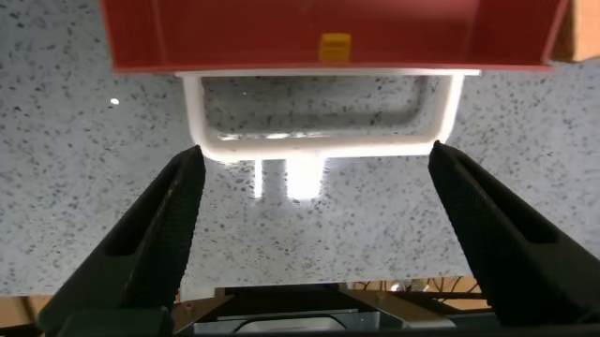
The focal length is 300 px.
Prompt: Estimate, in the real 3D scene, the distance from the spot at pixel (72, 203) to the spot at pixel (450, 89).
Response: approx. 24.8cm

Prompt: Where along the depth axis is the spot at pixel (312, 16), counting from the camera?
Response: approx. 17.6cm

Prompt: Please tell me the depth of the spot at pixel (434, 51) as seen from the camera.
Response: approx. 19.1cm

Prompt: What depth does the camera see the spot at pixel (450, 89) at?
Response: approx. 16.6cm

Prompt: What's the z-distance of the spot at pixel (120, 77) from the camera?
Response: approx. 17.8cm

